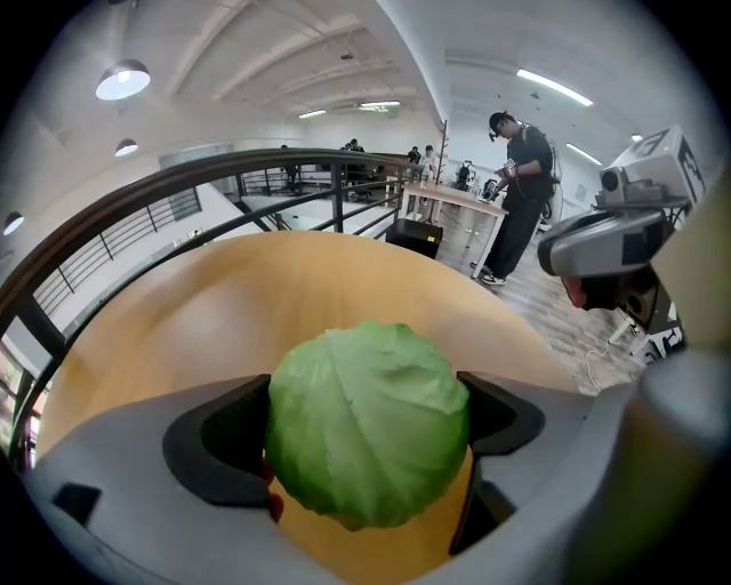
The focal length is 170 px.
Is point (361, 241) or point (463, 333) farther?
point (361, 241)

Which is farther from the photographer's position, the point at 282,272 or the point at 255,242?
the point at 255,242

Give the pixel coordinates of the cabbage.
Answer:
(368, 438)

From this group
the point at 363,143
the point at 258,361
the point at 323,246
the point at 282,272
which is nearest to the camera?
the point at 258,361

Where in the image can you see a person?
(524, 184)

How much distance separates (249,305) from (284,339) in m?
0.085

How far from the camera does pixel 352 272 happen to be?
278mm

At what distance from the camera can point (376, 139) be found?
461.1 centimetres

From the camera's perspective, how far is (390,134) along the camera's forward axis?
4400mm

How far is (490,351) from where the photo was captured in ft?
0.562

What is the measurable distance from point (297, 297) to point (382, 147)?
659.6 cm

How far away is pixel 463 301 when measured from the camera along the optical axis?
0.240 meters

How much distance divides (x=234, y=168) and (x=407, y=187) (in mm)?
1428

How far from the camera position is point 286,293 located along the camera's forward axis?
23.2 cm

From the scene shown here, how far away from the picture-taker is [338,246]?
1.151 ft

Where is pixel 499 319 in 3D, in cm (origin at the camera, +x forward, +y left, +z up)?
(21.3, -19.7, -4.2)

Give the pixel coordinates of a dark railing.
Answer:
[173, 195]

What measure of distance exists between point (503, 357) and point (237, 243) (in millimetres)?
553

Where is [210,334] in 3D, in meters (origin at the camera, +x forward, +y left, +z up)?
(0.167, 0.189, -0.053)

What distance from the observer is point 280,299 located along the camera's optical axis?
0.725 feet
